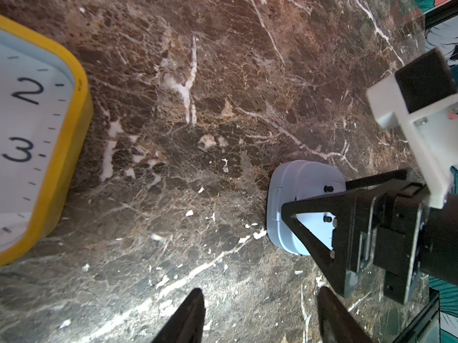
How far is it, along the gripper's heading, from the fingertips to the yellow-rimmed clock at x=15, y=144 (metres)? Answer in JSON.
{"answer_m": 0.029}
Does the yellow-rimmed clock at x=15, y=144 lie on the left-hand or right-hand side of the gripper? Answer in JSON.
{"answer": "left"}
